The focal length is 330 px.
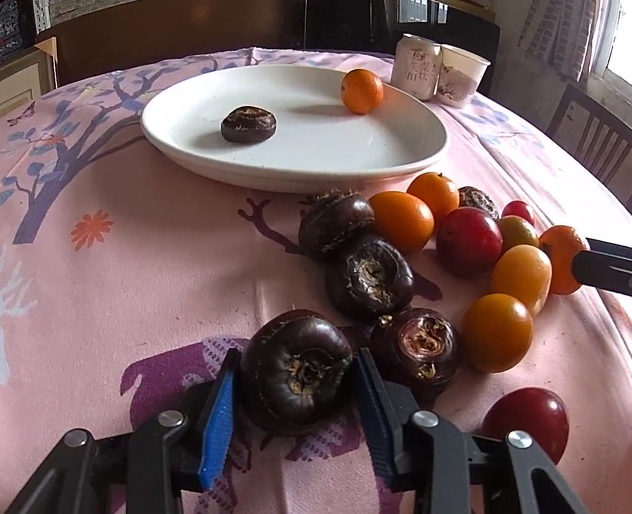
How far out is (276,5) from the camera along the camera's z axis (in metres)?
0.88

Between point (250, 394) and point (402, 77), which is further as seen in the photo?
point (402, 77)

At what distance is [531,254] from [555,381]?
7.3cm

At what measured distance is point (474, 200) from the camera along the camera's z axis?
0.662 ft

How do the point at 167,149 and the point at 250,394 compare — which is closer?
the point at 250,394

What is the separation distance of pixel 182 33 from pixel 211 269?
3.582 ft

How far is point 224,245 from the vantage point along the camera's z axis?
0.572ft

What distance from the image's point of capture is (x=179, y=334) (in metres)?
0.13

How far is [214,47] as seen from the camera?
0.91m

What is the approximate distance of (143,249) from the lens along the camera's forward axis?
165mm

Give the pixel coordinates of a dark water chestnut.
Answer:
[297,371]

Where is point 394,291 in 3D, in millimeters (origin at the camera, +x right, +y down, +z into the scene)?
(36, 15, 144)

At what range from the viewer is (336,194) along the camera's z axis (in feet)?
0.49

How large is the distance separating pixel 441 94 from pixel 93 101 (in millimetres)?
487

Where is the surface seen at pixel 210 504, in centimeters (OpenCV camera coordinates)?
(-3.7, 8.9, 8.7)

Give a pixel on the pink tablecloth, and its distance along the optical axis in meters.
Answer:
(65, 326), 0.125 meters

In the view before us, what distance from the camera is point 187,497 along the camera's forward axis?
0.09m

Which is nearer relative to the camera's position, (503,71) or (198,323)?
(198,323)

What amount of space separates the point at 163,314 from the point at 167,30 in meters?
1.11
